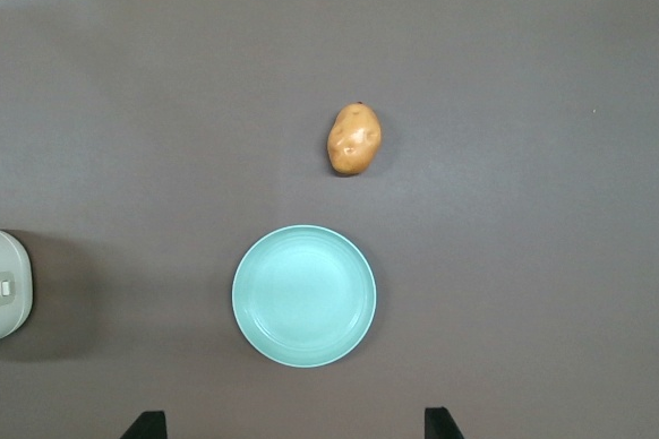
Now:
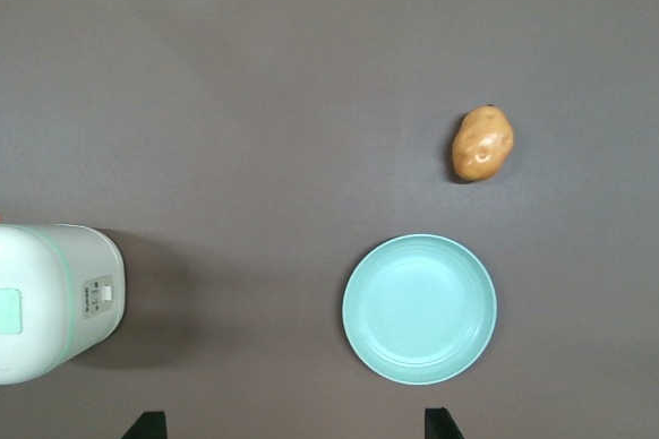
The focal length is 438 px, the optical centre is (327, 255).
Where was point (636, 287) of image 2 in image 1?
[512, 270]
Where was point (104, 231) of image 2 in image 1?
[11, 231]
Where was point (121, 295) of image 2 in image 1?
[26, 291]
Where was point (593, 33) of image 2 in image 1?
[459, 32]
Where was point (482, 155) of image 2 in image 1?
[350, 149]
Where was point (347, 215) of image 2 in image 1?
[236, 210]
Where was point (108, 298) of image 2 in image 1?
[6, 292]
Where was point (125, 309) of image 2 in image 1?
[33, 303]
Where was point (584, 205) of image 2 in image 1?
[459, 193]
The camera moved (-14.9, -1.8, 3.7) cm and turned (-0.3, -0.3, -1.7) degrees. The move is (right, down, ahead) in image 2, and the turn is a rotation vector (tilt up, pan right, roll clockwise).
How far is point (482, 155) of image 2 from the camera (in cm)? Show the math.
Same point in image 1: (350, 149)
Lens distortion: small
Corrected for the turn = (350, 149) rotated by (0.3, 0.3, 1.7) degrees = (356, 147)
Parallax in x = 356 - 482 = -126 px
Pixels from centre = 356 - 327 = 29 px
Depth = (focal length × move right - pixels from centre × move ahead) / parallax = (438 × (-14.9) - 29 × 3.7) / (-126) = (-6526.2 - 107.3) / (-126) = -6633.5 / (-126) = 52.6 cm
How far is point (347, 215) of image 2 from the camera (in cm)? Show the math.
Same point in image 1: (236, 210)
Lens distortion: small
Corrected for the turn = (236, 210) rotated by (0.3, 0.3, 1.7) degrees = (240, 205)
Parallax in x = 240 - 347 = -107 px
Pixels from centre = 240 - 327 = -87 px
Depth = (focal length × move right - pixels from centre × move ahead) / parallax = (438 × (-14.9) - (-87) × 3.7) / (-107) = (-6526.2 - (-321.9)) / (-107) = -6204.3 / (-107) = 58.0 cm
